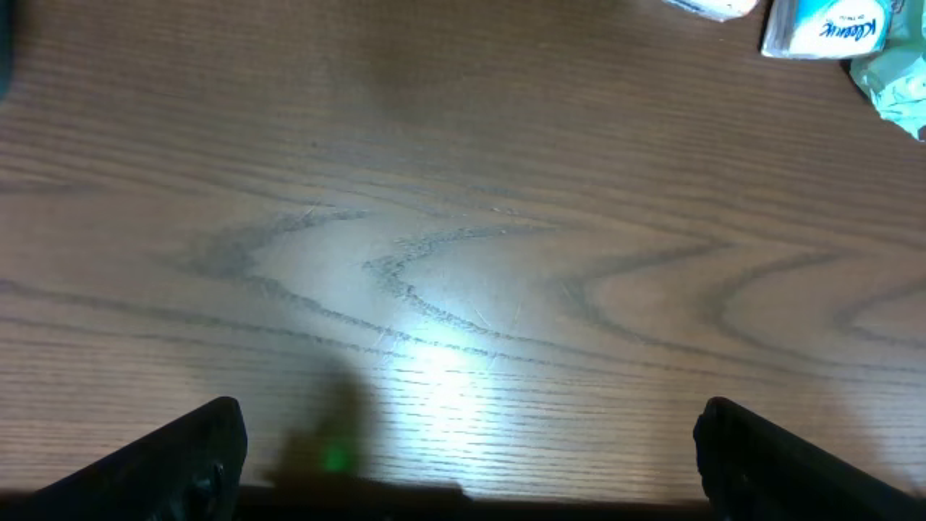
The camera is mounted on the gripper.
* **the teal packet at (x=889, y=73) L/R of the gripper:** Right.
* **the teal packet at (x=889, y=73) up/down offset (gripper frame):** 0.054 m up.
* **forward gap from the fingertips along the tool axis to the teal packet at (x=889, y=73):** 0.180 m.
